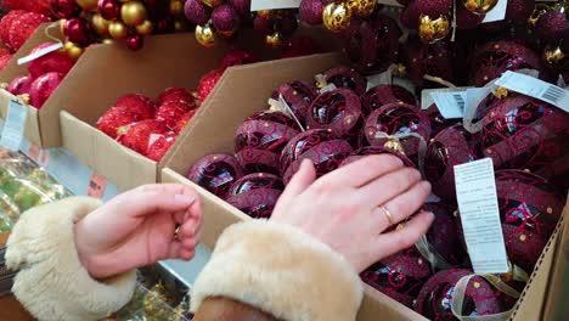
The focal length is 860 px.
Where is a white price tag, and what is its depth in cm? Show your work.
Pixel: (480, 217)
Edges: (471, 162), (490, 272)
Apparent span = √((490 − 471)² + (272 − 162)²) = 112 px
Real span ≈ 9.3 cm
Depth = focal length × real span ÷ apparent span = 860 × 9.3 ÷ 112 = 71.4 cm
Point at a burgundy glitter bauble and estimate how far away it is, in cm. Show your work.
Pixel: (527, 214)
Edges: (524, 172), (529, 272)
Apparent span = √((529 − 524)² + (272 − 172)²) = 100 px
Real span ≈ 8.2 cm
Depth = focal length × real span ÷ apparent span = 860 × 8.2 ÷ 100 = 70.5 cm
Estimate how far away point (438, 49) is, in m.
0.900
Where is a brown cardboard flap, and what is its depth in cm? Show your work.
Pixel: (106, 155)
Edges: (61, 125), (155, 181)
Apparent span = √((155 − 61)² + (181 − 125)²) = 109 px
Real span ≈ 13.8 cm
Depth = focal length × real span ÷ apparent span = 860 × 13.8 ÷ 109 = 108.9 cm
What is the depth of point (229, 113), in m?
1.031
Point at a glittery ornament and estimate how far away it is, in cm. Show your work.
Pixel: (399, 275)
Edges: (364, 281), (431, 270)
Apparent span = √((431 − 364)² + (281 − 270)²) = 68 px
Real span ≈ 5.8 cm
Depth = focal length × real span ÷ apparent span = 860 × 5.8 ÷ 68 = 73.4 cm
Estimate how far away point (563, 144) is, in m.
0.749
